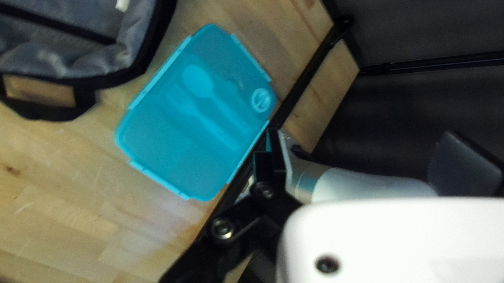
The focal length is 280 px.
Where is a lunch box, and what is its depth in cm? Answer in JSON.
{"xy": [157, 123], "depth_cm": 37.1}
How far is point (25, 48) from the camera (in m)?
0.31
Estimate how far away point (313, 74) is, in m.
0.62
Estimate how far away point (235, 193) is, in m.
0.54
